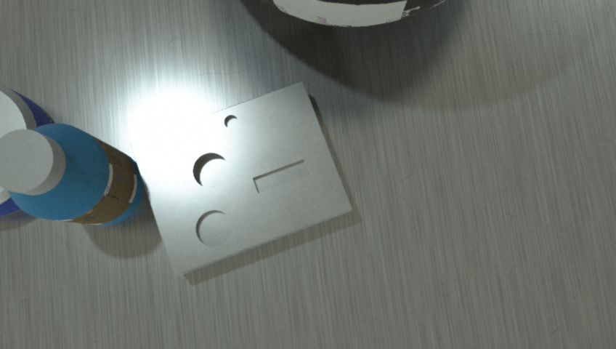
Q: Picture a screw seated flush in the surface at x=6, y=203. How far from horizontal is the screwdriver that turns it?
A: 1°.
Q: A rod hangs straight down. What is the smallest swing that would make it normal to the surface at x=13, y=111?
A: 0°.
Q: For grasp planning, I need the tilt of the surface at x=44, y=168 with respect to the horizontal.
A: 0°.
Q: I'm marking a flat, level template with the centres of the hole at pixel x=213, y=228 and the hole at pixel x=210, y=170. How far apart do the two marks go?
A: 3.6 cm.
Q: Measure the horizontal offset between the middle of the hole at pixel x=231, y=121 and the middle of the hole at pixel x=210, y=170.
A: 3.3 cm.
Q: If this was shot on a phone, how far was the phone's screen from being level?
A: 8°.
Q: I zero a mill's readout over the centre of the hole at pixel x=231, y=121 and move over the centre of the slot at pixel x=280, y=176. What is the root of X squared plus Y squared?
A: 4.7 cm.
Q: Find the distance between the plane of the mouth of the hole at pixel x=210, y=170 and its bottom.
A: 1.1 cm.
